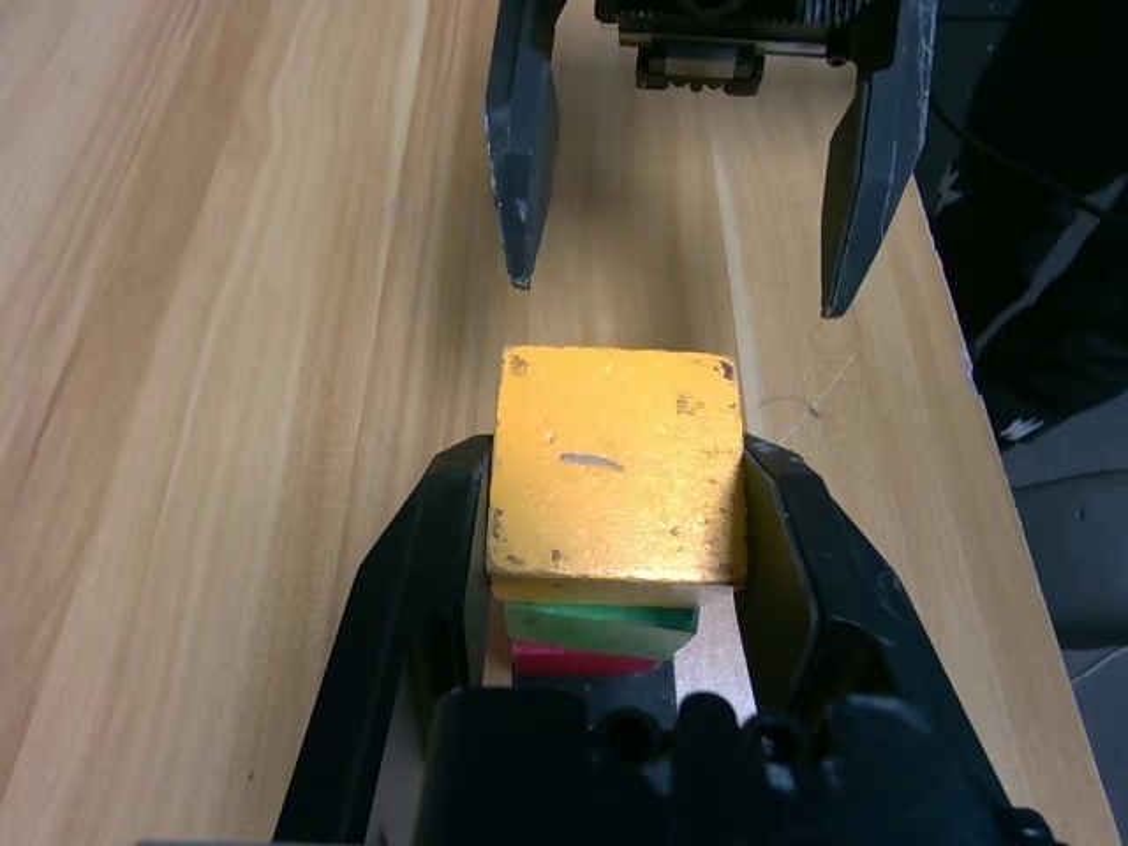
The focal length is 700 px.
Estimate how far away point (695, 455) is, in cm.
10.9
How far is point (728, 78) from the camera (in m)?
0.203
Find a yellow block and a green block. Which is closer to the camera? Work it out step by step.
Yellow block: pixel (617, 492), depth ≈ 10.6 cm
Green block: pixel (612, 630), depth ≈ 13.0 cm
Depths: 10.6 < 13.0
Closer: yellow block
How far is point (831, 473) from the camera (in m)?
0.241
